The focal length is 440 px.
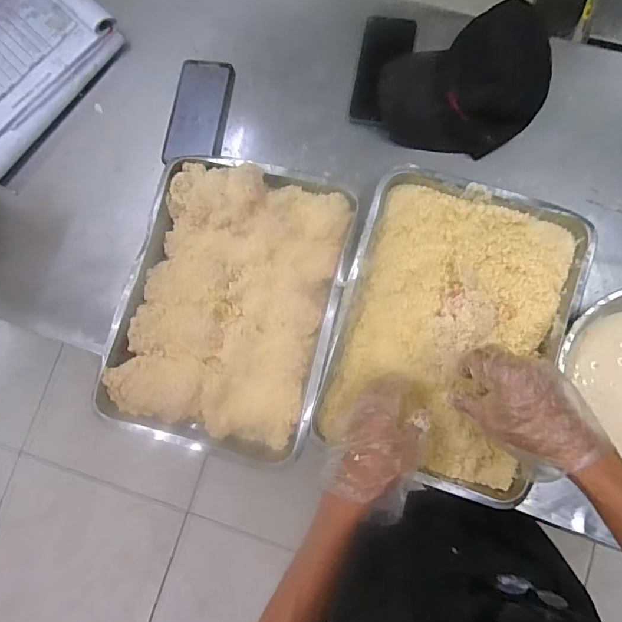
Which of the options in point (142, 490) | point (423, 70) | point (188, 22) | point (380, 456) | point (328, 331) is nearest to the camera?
point (380, 456)

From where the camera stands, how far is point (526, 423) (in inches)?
15.78

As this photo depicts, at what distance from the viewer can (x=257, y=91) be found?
720 mm

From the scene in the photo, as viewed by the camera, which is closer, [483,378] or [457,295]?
[483,378]

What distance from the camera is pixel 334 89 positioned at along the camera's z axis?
707mm

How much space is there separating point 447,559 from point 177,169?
60.6 cm

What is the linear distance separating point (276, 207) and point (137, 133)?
0.936 feet

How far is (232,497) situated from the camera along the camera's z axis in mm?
1364

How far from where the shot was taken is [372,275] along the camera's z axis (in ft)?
1.952

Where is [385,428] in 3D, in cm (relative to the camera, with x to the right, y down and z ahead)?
(7.8, 12.4, 45.1)

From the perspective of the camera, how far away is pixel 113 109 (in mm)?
714

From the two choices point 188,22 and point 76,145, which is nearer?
point 76,145

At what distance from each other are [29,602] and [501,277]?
187.3 centimetres

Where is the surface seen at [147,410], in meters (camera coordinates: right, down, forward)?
(-0.211, 0.131, 0.572)

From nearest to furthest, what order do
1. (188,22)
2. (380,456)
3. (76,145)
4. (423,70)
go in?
(380,456) → (423,70) → (76,145) → (188,22)

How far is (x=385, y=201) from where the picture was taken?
606 mm

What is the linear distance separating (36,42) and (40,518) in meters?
1.526

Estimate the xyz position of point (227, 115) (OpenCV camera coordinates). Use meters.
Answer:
(-0.127, -0.296, 0.697)

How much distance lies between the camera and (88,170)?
70.1 cm

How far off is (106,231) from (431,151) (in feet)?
1.647

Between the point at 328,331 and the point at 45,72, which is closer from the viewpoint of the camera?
the point at 328,331

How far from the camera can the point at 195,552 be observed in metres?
1.402

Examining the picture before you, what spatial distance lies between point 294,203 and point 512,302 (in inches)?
12.58
